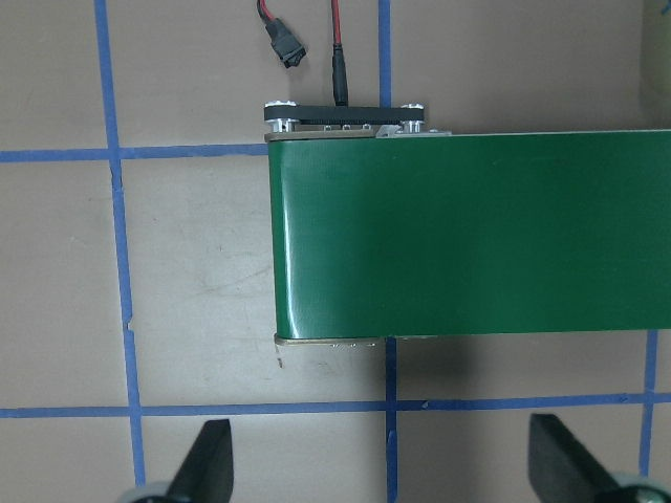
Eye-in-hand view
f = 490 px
- Camera distance of the spot at <433, 252>?
- approximately 0.363 metres
- Quick one: depth of the spot at <171, 463>?
- approximately 0.464 metres
- what depth is the spot at <622, 425> at
- approximately 0.456 metres
